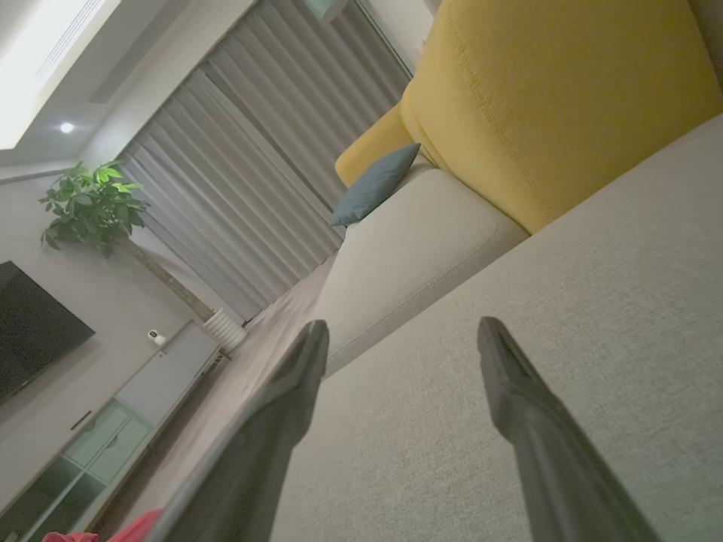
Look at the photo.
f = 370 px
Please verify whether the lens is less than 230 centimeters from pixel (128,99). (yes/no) no
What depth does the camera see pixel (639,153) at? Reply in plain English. From the viewpoint of this photo, pixel (639,153) is 48.7 centimeters away.
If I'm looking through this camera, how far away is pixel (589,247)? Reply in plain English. The camera is separated from pixel (589,247) by 32.7 centimeters.
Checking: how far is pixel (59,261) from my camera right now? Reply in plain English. Pixel (59,261) lies at roughly 305.3 centimeters from the camera.
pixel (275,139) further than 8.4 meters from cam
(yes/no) no
